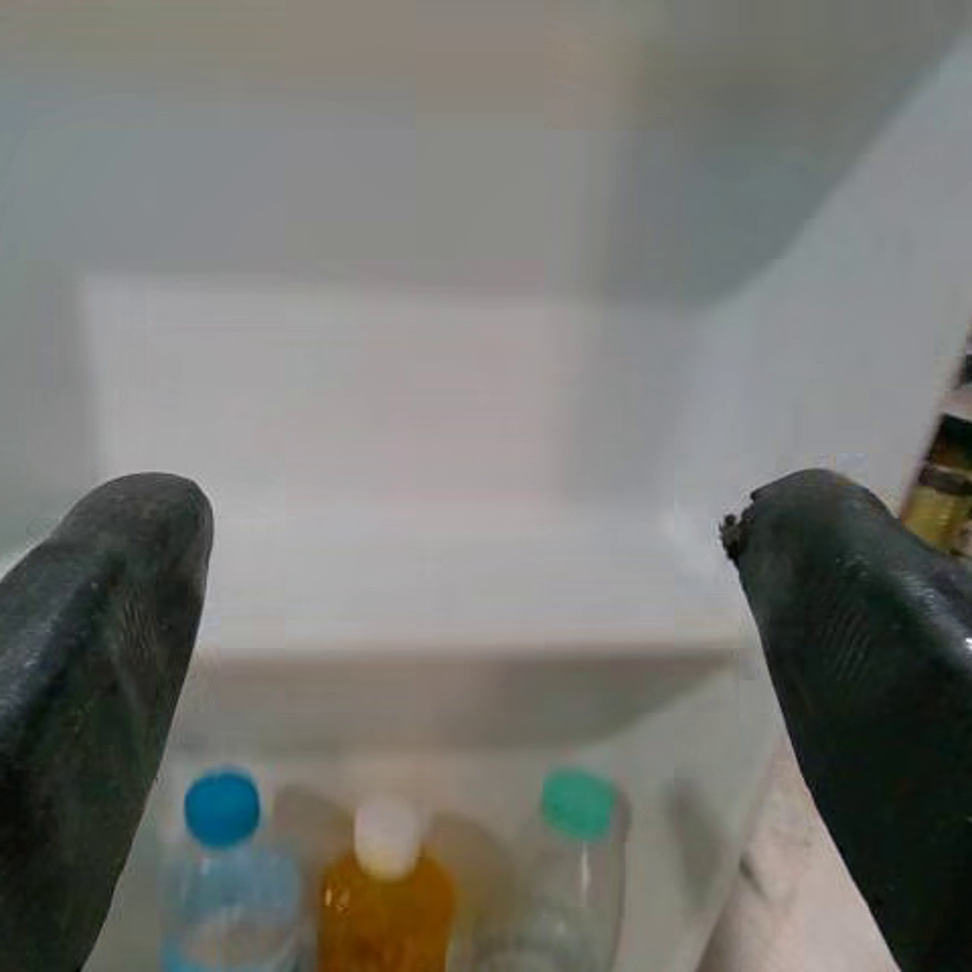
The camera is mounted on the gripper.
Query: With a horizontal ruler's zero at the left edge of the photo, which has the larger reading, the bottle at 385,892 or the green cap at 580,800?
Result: the green cap
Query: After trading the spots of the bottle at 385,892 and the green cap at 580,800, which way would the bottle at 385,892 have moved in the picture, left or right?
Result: right
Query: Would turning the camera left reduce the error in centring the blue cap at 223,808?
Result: yes
